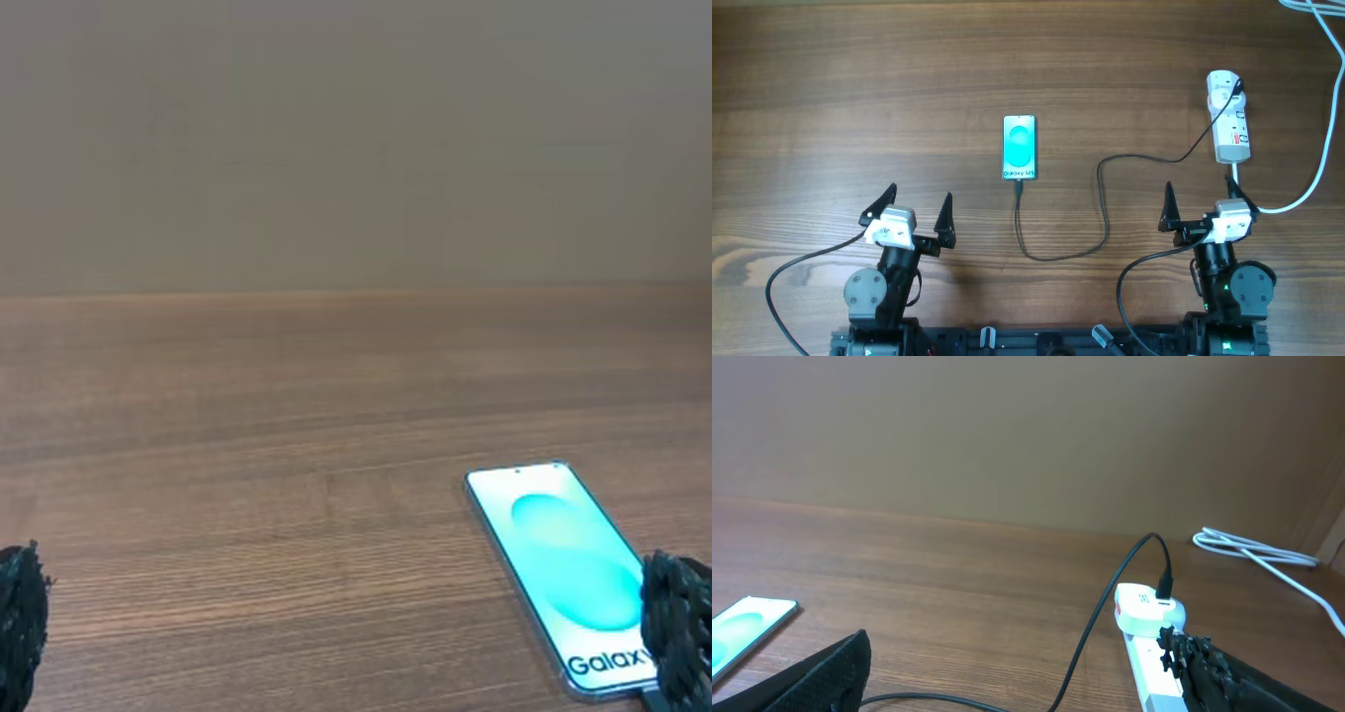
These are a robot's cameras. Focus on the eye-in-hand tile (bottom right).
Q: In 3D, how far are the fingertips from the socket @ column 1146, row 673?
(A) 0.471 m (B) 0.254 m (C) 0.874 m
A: (B)
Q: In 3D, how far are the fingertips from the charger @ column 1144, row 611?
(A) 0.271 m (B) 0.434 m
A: (A)
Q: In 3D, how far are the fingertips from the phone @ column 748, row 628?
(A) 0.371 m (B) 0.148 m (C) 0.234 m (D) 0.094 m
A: (A)
